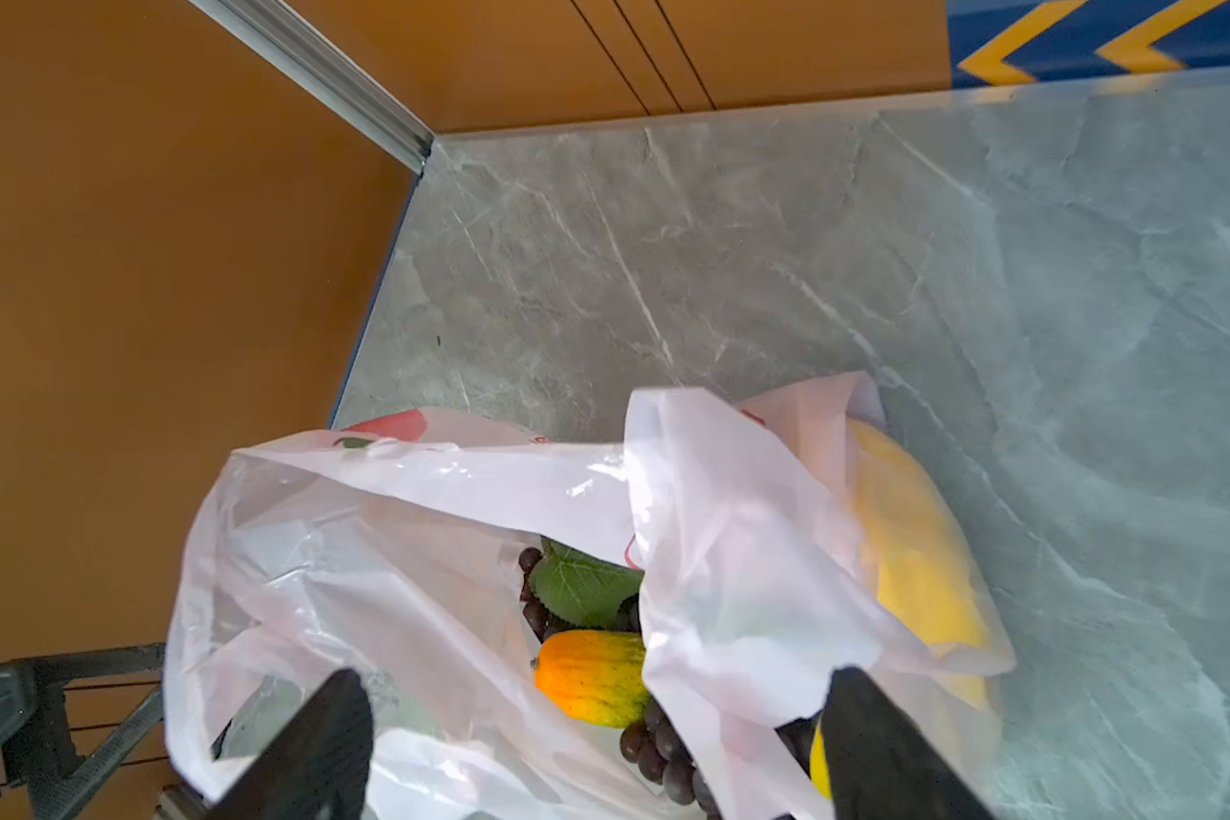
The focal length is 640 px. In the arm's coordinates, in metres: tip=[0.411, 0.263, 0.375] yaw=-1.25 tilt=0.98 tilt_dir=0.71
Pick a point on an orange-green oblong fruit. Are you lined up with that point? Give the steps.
Orange-green oblong fruit: at (594, 676)
Going straight down, the gripper lands at: (912, 661)
Offset right in the image: about -0.152 m
Offset up in the image: about -0.007 m
Image right, in the arm's axes = (cos(yaw), sin(yaw)) = (cos(-1.25), sin(-1.25)) = (0.315, -0.949)
Image up, in the arm's axes = (-sin(yaw), cos(yaw)) = (0.949, 0.315)
Move = offset right * image right + offset up * image up = -0.152 * (0.315, -0.949) + (-0.007) * (0.949, 0.315) = (-0.055, 0.142) m
New position = tip + move = (0.411, 0.263) + (-0.055, 0.142) = (0.356, 0.405) m
Distance to move = sqrt((-0.055)^2 + 0.142^2) = 0.152 m
Lined up (within 0.02 m)? 0.152 >= 0.02, so no
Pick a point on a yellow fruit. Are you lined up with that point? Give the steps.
Yellow fruit: at (910, 563)
Going straight down, the gripper lands at: (912, 661)
Offset right in the image: about 0.016 m
Offset up in the image: about 0.044 m
Image right, in the arm's axes = (cos(yaw), sin(yaw)) = (cos(-1.25), sin(-1.25)) = (0.315, -0.949)
Image up, in the arm's axes = (-sin(yaw), cos(yaw)) = (0.949, 0.315)
Move = offset right * image right + offset up * image up = 0.016 * (0.315, -0.949) + 0.044 * (0.949, 0.315) = (0.047, -0.001) m
New position = tip + move = (0.411, 0.263) + (0.047, -0.001) = (0.458, 0.262) m
Distance to move = sqrt(0.047^2 + (-0.001)^2) = 0.047 m
Lined up (within 0.02 m)? 0.047 >= 0.02, so no
